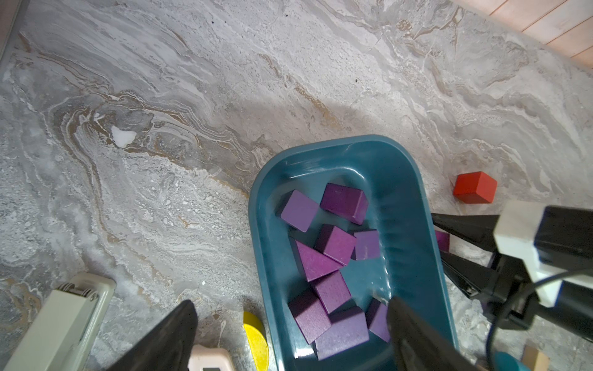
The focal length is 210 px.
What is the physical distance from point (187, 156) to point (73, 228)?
11.1 cm

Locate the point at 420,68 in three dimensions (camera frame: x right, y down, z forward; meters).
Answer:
(0.179, -0.157, 0.287)

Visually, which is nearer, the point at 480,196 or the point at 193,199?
the point at 193,199

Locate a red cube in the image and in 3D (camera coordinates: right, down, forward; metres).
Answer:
(475,192), at (0.227, 0.003, 0.256)

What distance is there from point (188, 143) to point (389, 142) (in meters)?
0.196

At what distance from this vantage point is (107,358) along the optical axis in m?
0.182

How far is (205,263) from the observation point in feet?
0.676

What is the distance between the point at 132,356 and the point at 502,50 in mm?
528

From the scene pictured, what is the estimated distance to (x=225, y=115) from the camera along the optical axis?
22.2 cm

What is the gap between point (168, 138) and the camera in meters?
0.207

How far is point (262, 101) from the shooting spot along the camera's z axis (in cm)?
23.2

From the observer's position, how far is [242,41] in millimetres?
232

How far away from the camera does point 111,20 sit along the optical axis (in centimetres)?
20.4

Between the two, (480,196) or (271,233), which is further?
(480,196)

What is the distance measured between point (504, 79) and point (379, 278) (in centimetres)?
35.4

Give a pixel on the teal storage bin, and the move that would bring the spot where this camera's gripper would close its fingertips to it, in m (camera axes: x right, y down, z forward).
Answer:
(257, 225), offset (-0.027, -0.024, 0.065)

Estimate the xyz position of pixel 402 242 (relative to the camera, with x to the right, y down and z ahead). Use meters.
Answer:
(0.123, 0.054, 0.229)

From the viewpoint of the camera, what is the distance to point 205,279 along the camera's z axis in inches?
8.07

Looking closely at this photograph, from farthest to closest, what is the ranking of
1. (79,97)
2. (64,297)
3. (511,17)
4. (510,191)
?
1. (511,17)
2. (510,191)
3. (79,97)
4. (64,297)
